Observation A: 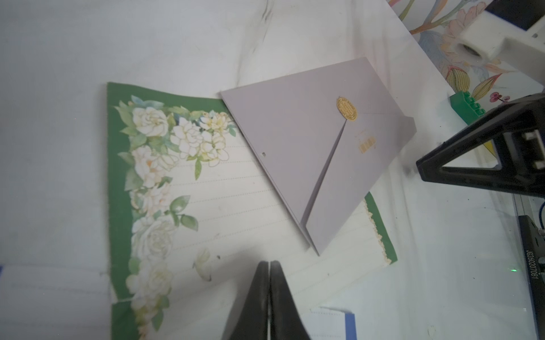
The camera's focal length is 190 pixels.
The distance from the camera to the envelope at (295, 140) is 139 millimeters.
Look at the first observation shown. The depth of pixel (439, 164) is 178 millimeters.
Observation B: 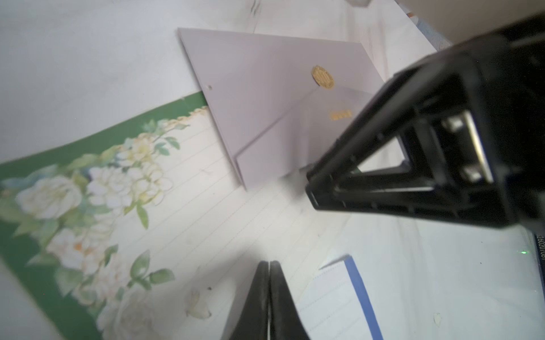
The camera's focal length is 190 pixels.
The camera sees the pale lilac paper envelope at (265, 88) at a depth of 139 millimeters.
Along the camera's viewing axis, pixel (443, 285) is 156 millimeters out.
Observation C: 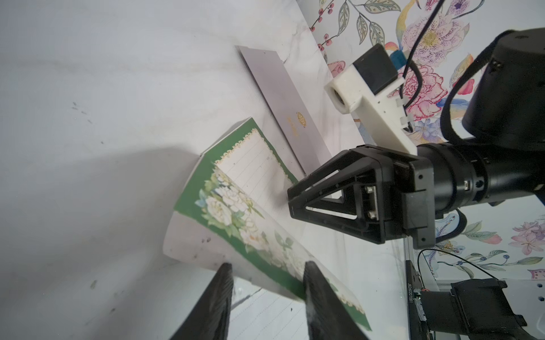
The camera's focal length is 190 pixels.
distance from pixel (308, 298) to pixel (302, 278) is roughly 13 millimeters
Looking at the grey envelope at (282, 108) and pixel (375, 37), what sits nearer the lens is the grey envelope at (282, 108).
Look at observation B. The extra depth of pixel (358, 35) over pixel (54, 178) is 169 millimeters.
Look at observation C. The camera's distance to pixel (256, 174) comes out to 183 millimeters.
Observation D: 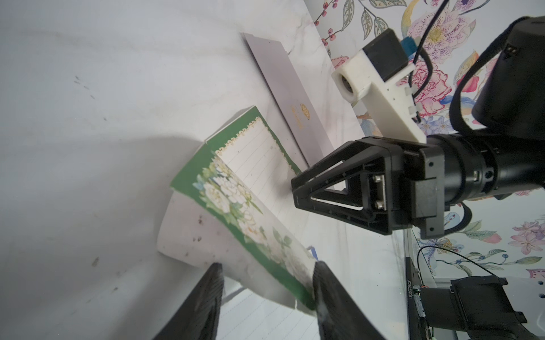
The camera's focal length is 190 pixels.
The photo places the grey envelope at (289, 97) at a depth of 267 millimeters.
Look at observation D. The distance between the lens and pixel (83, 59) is 99 millimeters.
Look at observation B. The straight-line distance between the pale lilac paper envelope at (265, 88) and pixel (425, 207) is 115 millimeters.
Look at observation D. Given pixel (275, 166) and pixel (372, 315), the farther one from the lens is pixel (372, 315).
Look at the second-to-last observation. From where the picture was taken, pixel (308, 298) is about 89 millimeters away.
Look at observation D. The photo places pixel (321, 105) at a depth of 363 millimeters.
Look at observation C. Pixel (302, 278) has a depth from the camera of 101 millimeters.
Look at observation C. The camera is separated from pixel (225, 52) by 212 millimeters.
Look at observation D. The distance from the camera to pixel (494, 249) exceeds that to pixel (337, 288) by 482 millimeters.
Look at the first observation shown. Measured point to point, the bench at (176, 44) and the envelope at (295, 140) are 96 millimeters apart.
